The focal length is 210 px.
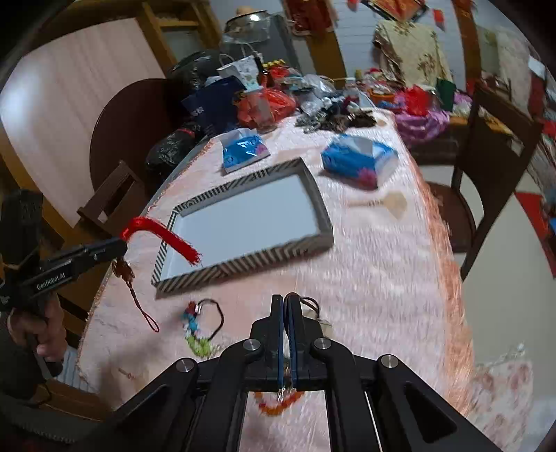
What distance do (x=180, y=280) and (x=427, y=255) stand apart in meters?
0.389

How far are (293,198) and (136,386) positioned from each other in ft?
1.524

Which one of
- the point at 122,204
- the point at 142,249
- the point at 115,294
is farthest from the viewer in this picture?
the point at 122,204

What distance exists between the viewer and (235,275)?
338 millimetres

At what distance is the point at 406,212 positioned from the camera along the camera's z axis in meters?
0.307

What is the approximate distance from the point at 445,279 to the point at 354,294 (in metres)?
0.132

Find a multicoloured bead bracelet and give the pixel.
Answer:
(199,327)

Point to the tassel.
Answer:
[164,236]

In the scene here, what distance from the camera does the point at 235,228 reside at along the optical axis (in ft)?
1.331

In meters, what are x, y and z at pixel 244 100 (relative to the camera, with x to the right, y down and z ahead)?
(-0.143, -0.588, 0.707)

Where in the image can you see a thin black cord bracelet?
[311,301]

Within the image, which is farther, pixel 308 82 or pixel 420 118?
pixel 420 118

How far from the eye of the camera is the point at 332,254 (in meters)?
0.307

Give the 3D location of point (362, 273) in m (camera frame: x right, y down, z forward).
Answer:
(0.111, 0.036, 0.273)

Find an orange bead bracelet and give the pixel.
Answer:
[278, 403]

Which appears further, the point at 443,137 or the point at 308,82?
the point at 443,137

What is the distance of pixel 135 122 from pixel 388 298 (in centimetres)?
153.1

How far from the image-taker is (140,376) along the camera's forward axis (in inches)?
10.35

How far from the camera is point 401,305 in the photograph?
8.91 inches

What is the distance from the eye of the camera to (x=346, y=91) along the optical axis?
675 millimetres

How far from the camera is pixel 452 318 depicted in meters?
0.189
